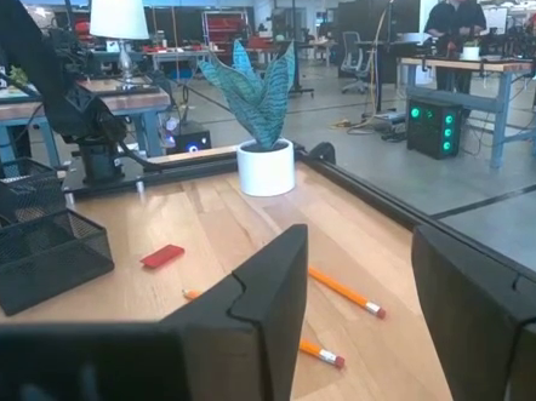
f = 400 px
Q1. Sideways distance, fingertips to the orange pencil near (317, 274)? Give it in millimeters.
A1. Left 24 millimeters

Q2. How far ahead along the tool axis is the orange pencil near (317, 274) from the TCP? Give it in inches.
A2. 11.0 inches

